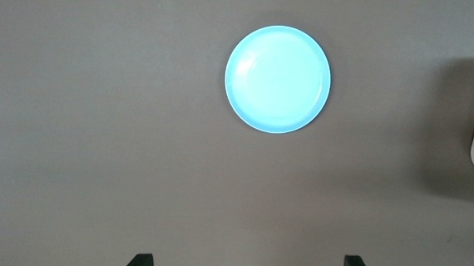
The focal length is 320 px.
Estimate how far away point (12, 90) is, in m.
0.61
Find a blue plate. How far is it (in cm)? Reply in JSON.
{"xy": [278, 72], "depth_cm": 57.1}
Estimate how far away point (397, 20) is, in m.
0.55
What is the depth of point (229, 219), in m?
0.64
